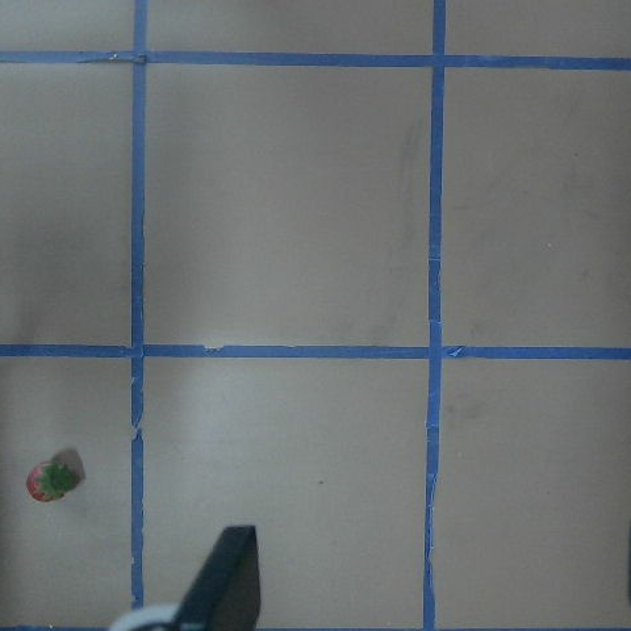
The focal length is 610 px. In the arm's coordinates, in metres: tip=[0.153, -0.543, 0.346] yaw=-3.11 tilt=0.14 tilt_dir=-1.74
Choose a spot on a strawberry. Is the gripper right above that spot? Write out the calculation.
Strawberry: at (51, 480)
Spot straight below the gripper: (402, 399)
Offset right in the image ≈ -0.277 m
Offset up in the image ≈ -0.055 m
Image right, in the arm's axes = (cos(yaw), sin(yaw)) = (cos(-3.11), sin(-3.11)) = (-1.000, -0.032)
Image up, in the arm's axes = (-sin(yaw), cos(yaw)) = (0.032, -1.000)
Move = offset right · image right + offset up · image up = -0.277 · (-1.000, -0.032) + (-0.055) · (0.032, -1.000) = (0.275, 0.064) m
Goal = tip + move = (0.153, -0.543) + (0.275, 0.064) = (0.428, -0.479) m
Length of the move = √(0.275² + 0.064²) = 0.282 m
Lined up (within 0.02 m)? 0.282 ≥ 0.02, so no
